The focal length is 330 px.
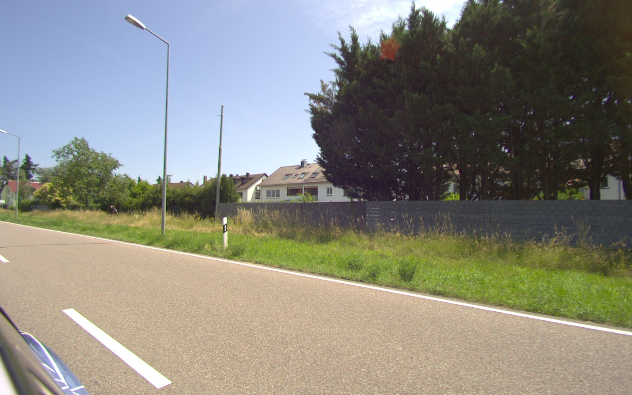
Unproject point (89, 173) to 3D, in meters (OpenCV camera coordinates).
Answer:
(-29.34, -2.87, 43.37)

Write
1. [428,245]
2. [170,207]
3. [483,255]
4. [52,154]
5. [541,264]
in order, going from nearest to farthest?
[541,264] → [483,255] → [428,245] → [170,207] → [52,154]

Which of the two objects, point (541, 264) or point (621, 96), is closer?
point (541, 264)

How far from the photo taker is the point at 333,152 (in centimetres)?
1754

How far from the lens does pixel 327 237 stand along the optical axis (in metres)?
12.0

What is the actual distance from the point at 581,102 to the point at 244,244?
11.7 m

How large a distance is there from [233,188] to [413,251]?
2304 cm

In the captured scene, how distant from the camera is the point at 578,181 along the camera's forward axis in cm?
1783

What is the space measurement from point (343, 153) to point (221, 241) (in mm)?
8181

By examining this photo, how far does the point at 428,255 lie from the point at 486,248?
4.86 ft

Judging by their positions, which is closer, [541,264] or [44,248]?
[541,264]

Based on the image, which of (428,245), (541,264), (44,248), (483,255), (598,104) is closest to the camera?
(541,264)

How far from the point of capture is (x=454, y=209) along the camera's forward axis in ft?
51.9

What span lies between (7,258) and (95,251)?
85.9 inches

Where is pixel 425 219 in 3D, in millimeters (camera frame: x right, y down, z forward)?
(5844, 1151, 16773)

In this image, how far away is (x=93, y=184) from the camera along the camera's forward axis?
146 ft

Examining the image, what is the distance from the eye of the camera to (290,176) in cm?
6544

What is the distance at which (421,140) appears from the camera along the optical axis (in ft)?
45.7

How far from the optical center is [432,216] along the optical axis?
16.5 metres

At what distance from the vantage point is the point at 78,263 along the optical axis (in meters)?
8.50

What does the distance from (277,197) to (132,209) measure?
33329 mm

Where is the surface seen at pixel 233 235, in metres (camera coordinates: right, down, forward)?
(-3.53, 1.73, 14.93)

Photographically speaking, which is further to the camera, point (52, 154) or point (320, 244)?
point (52, 154)
